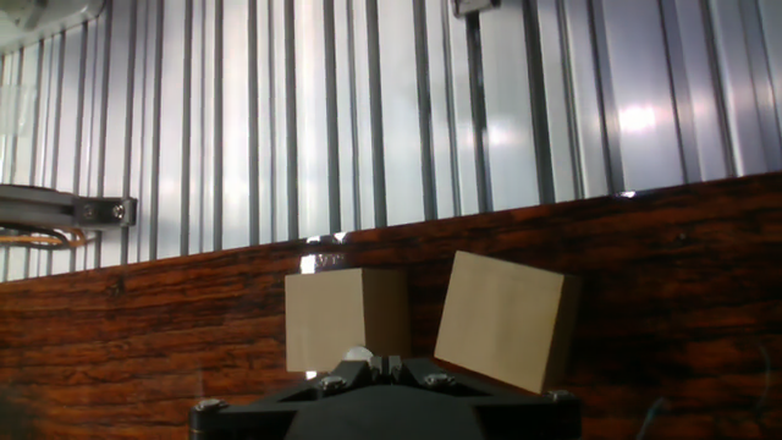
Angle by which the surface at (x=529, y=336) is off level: 2°
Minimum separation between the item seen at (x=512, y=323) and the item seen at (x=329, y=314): 4.3 cm
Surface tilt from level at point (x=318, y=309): 1°
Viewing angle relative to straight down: 29°
